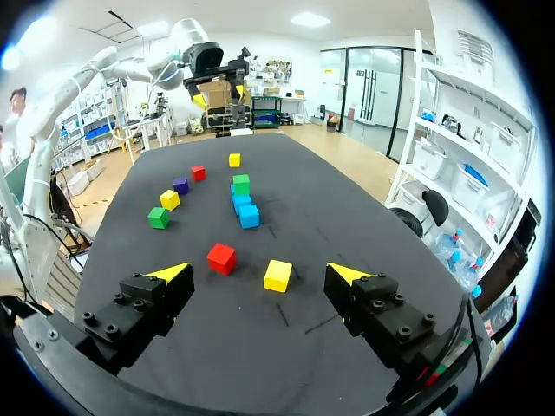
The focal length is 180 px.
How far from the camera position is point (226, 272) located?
239 millimetres

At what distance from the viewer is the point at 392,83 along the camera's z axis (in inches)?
90.41

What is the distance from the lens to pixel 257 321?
191mm

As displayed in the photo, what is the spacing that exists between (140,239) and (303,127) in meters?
4.432

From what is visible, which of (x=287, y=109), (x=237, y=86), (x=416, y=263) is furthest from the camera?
(x=287, y=109)

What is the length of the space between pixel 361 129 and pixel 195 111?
3807 millimetres

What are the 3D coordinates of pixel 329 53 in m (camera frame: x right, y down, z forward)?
(1.685, -3.966, 3.449)

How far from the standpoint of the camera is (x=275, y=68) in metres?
3.715

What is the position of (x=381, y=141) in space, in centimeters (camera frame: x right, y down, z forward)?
(237.1, -123.6, 304.9)

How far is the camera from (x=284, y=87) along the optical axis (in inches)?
160.15

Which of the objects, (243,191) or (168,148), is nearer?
(243,191)

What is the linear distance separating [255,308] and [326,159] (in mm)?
2648

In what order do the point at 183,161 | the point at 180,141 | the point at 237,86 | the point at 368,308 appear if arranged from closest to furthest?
the point at 368,308, the point at 237,86, the point at 183,161, the point at 180,141

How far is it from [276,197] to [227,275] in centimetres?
21.7

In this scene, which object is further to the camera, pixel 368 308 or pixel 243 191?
pixel 243 191

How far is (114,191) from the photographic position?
1.747 m

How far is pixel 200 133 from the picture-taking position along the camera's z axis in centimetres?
357.4

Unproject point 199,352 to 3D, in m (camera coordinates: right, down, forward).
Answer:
(-0.077, 0.174, 0.148)

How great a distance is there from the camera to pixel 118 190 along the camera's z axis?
418 millimetres

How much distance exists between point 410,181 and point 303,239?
64.69 inches

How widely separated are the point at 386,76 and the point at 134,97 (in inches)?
212.23

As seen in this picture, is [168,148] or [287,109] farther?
[287,109]

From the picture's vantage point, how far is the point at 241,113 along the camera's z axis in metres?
2.427
